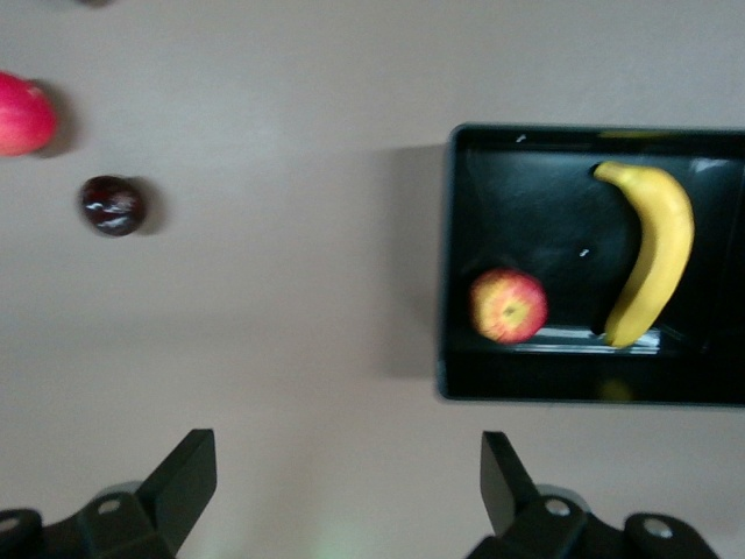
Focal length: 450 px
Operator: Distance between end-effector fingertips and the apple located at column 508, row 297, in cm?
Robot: about 29.5 centimeters
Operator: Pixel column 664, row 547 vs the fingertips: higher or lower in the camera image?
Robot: lower
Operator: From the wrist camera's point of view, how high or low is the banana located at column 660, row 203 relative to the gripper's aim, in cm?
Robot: 11.5 centimeters up
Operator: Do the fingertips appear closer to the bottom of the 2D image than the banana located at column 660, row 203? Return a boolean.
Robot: true
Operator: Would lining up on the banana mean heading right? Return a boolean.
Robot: true
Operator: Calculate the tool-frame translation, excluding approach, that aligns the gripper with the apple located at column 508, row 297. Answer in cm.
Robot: 13.3 centimeters right / 2.7 centimeters up
